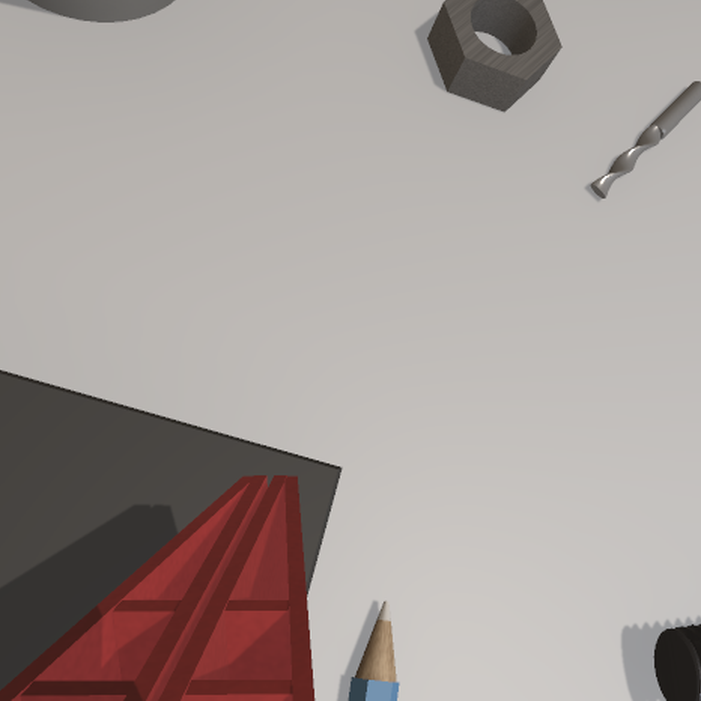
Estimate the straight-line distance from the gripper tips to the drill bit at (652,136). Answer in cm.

20.2

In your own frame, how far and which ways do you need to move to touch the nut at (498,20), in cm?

right by 3.9, up by 7.1 and forward by 18.1

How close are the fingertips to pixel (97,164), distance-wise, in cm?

14.3

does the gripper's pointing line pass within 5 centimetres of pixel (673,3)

No.

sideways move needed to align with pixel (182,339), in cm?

left by 4.2

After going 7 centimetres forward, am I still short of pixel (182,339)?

Yes.

